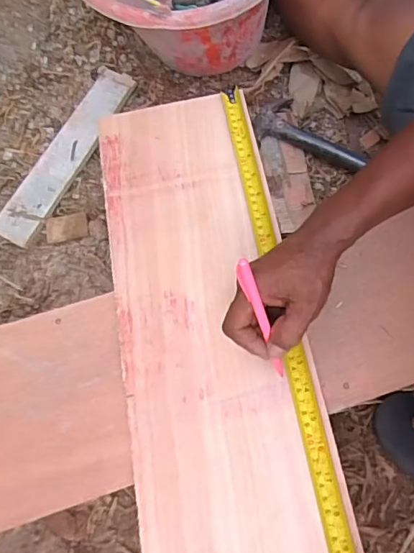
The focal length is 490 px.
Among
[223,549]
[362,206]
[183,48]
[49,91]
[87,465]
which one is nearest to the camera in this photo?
[362,206]

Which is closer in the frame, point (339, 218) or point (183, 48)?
point (339, 218)

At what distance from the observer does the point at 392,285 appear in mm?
513

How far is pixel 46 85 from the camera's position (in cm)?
81.3

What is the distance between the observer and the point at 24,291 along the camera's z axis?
71.6 centimetres

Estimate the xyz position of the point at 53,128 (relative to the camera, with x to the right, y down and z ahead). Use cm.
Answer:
(-24.3, -23.9, 78.6)

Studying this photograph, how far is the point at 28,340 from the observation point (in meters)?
0.551

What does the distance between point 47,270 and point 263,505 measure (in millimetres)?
428

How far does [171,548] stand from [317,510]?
0.422 ft

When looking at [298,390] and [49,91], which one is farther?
[49,91]

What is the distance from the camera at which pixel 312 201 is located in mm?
686

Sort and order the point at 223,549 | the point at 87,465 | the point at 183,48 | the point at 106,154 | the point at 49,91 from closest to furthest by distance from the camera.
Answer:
1. the point at 223,549
2. the point at 87,465
3. the point at 106,154
4. the point at 183,48
5. the point at 49,91

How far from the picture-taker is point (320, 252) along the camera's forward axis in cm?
43.1

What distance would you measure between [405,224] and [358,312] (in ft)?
0.367

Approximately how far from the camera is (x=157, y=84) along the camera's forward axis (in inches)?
30.85

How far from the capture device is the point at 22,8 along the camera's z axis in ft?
2.861

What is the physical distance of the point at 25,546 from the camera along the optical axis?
2.094 ft

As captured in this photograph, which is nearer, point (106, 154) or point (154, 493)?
point (154, 493)

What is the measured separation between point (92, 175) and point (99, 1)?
257mm

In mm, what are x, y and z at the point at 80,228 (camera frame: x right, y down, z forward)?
(-177, -73, 721)

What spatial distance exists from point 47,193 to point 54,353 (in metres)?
0.289

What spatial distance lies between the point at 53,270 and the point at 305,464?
43.2cm

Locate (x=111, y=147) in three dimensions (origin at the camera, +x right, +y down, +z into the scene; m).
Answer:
(-0.116, -0.160, 0.597)
